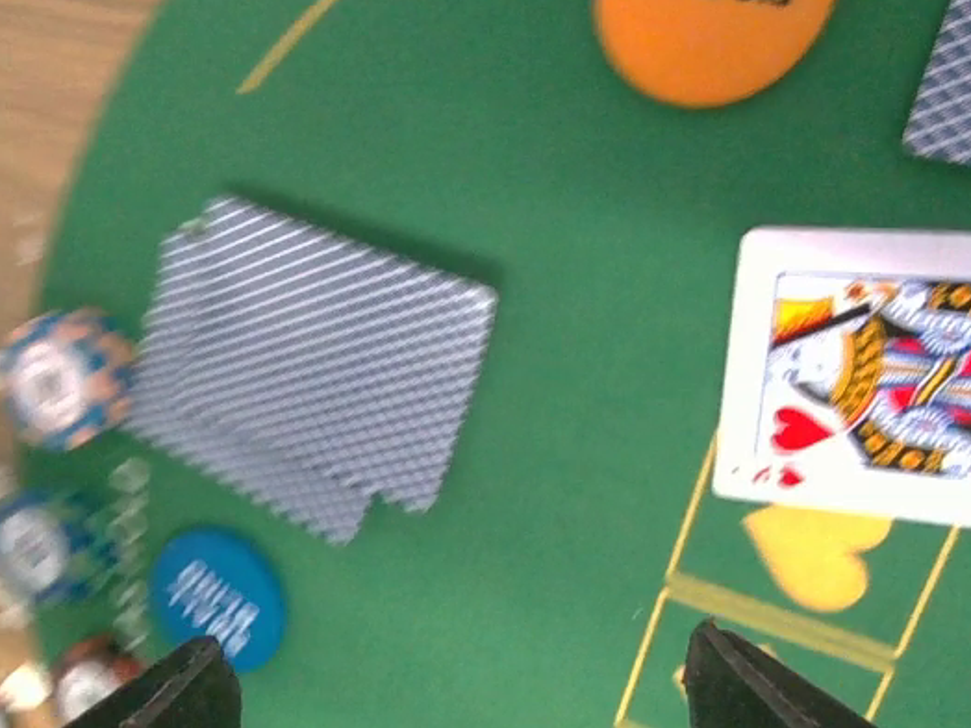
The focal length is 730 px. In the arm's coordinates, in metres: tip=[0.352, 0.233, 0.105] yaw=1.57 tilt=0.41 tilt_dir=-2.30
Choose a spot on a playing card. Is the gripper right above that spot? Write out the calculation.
Playing card: pixel (888, 393)
Going straight down, the gripper lands at: (580, 483)
Gap right in the picture ≈ 0.068 m
Gap up in the picture ≈ 0.026 m
Picture right, in the arm's axes = (cos(yaw), sin(yaw)) = (cos(1.57), sin(1.57)) = (0.001, 1.000)
Picture up, in the arm's axes = (-sin(yaw), cos(yaw)) = (-1.000, 0.001)
Move = gap right × picture right + gap up × picture up = 0.068 × (0.001, 1.000) + 0.026 × (-1.000, 0.001) = (-0.026, 0.068) m
New position = tip + move = (0.352, 0.233) + (-0.026, 0.068) = (0.326, 0.301) m
Length of the move = √((-0.026)² + 0.068²) = 0.073 m
Lined up (within 0.02 m)? 0.073 ≥ 0.02, so no
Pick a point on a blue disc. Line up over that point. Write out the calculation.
Blue disc: pixel (212, 586)
Going straight down, the gripper lands at: (580, 483)
Gap right in the picture ≈ -0.113 m
Gap up in the picture ≈ -0.041 m
Picture right, in the arm's axes = (cos(yaw), sin(yaw)) = (cos(1.57), sin(1.57)) = (0.001, 1.000)
Picture up, in the arm's axes = (-sin(yaw), cos(yaw)) = (-1.000, 0.001)
Move = gap right × picture right + gap up × picture up = -0.113 × (0.001, 1.000) + (-0.041) × (-1.000, 0.001) = (0.041, -0.113) m
New position = tip + move = (0.352, 0.233) + (0.041, -0.113) = (0.393, 0.120) m
Length of the move = √(0.041² + (-0.113)²) = 0.120 m
Lined up before the move (within 0.02 m)? 0.120 ≥ 0.02, so no
